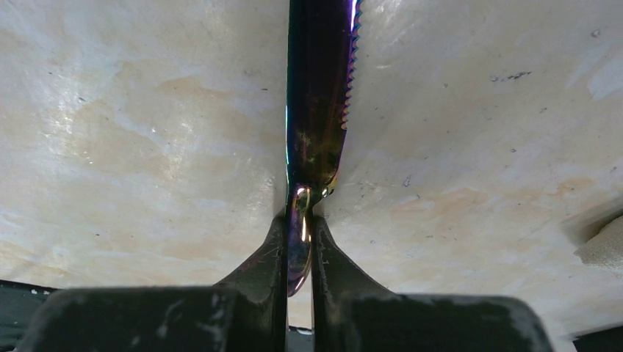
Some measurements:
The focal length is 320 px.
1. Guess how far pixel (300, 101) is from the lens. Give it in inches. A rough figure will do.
About 4 inches
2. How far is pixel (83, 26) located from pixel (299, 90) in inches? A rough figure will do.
About 2 inches
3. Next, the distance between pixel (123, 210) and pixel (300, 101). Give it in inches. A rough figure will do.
About 4 inches
